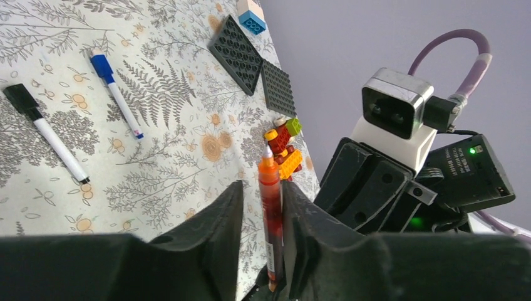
Q1. To close the sideways distance to the black cap located at (19, 96), should the arm shift left or right as seen by the wrist camera?
A1. left

Q2. Quick one, camera's view: which side of the black cap located at (19, 96) is farther from the gripper, right or left?
A2. left

